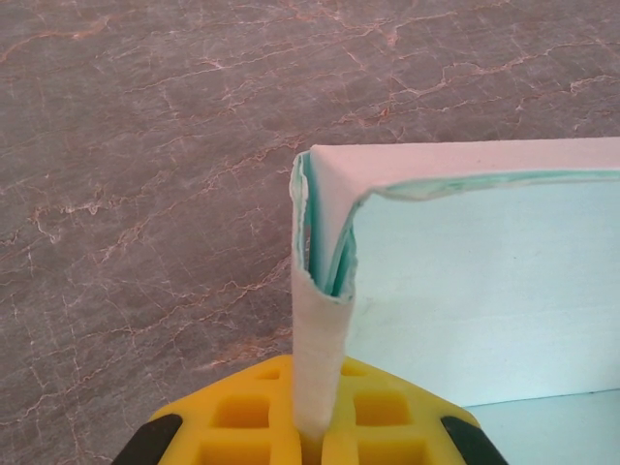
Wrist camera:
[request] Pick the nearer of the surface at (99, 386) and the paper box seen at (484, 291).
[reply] The paper box seen at (484, 291) is closest.
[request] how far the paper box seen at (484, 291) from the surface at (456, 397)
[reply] I'd say 1.9 inches.
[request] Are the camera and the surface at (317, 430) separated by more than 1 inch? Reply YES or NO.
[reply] YES.
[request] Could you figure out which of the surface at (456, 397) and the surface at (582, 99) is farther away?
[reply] The farther one is the surface at (582, 99).
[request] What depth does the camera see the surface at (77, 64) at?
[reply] 11.0 inches, roughly.
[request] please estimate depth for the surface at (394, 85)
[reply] 10.8 inches.
